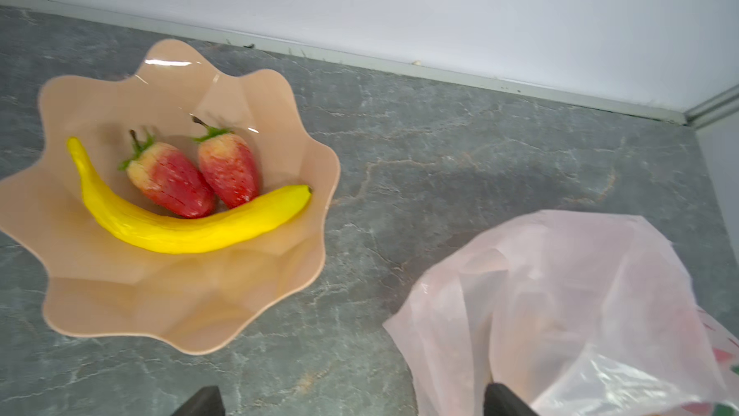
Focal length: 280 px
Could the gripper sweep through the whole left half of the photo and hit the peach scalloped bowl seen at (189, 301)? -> Yes.
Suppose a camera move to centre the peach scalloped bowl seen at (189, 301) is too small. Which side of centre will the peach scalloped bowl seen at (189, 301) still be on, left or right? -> Left.
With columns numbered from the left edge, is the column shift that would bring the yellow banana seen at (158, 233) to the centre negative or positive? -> Positive.
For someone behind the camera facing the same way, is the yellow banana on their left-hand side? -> Yes.
